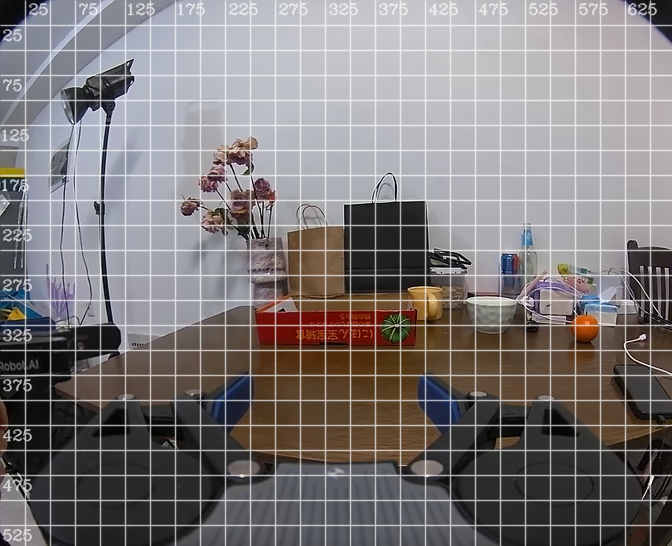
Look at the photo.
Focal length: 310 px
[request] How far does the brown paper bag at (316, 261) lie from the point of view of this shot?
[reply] 1.014 metres
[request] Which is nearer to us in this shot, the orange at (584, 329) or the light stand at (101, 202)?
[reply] the orange
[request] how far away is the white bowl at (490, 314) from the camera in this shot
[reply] 0.605 metres
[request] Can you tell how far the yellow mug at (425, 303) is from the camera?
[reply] 0.771 metres
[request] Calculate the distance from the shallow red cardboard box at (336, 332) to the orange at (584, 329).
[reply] 0.519 metres
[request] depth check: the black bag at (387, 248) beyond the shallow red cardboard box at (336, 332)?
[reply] yes
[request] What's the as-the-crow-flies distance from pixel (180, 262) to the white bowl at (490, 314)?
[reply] 1.195 metres
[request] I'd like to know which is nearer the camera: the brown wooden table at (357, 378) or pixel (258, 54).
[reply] the brown wooden table at (357, 378)
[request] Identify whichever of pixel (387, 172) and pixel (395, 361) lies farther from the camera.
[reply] pixel (387, 172)
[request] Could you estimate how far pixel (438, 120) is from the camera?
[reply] 0.887 metres
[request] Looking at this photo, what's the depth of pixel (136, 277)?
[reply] 1.306 metres
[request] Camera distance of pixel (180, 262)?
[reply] 1.225 metres
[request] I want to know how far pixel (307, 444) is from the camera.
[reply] 0.302 metres
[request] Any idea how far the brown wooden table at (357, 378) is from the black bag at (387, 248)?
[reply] 0.535 metres
